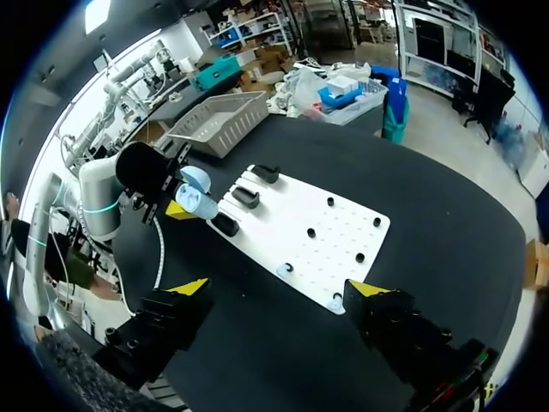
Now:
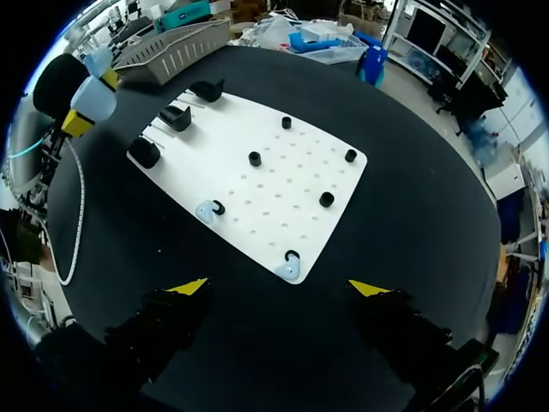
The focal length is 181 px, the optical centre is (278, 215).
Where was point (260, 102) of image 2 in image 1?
[309, 182]
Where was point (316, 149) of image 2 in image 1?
[352, 220]
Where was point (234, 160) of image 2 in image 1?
[296, 233]
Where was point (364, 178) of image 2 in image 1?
[388, 236]
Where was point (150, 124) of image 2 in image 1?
[223, 198]
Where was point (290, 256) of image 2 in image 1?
[336, 296]
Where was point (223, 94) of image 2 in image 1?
[279, 176]
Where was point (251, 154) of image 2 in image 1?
[309, 230]
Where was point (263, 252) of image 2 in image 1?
[320, 295]
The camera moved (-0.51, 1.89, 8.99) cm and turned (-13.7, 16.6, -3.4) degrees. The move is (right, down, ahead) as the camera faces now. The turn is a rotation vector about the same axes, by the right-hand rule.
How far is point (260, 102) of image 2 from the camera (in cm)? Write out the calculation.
Match in image 1: (309, 182)
Lens distortion: too large to triangulate
Depth ≈ 21.6 cm
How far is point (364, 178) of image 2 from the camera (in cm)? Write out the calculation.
Match in image 1: (388, 236)
Lens distortion: too large to triangulate
Depth ≈ 18.3 cm
